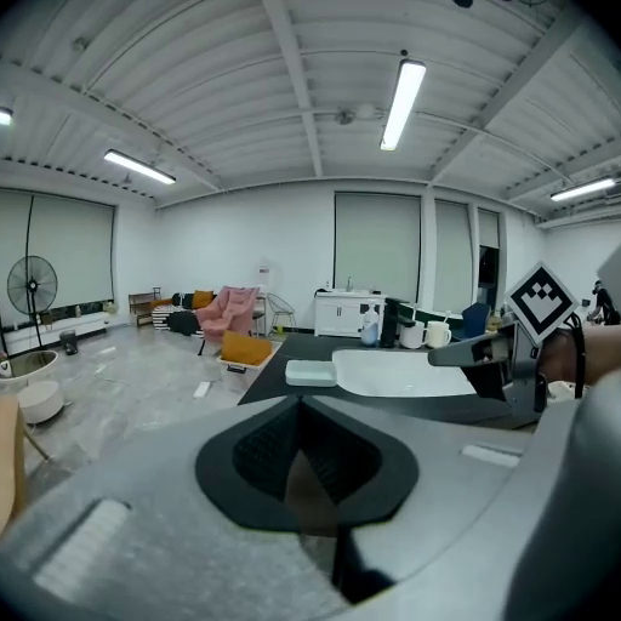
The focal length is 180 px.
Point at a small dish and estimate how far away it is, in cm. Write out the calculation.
Pixel: (309, 374)
Endpoints: (285, 374), (335, 374)
Span in pixels = 335 - 285 = 50 px
Actual span ≈ 11.9 cm
Distance from the camera = focal length * actual span / span in pixels = 180 * 11.9 / 50 = 42.8 cm
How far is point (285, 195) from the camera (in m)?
3.00
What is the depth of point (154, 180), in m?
2.50
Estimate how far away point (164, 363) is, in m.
1.87
